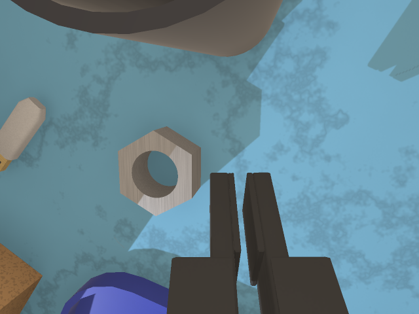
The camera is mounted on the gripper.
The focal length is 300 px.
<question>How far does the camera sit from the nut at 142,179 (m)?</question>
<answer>0.161</answer>
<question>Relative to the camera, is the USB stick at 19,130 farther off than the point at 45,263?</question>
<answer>No.</answer>
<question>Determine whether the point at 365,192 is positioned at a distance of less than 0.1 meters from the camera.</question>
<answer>No.</answer>
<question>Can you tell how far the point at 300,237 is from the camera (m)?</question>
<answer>0.162</answer>
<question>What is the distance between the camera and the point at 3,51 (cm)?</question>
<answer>17.4</answer>
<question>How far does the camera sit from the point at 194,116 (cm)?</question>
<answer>16.0</answer>
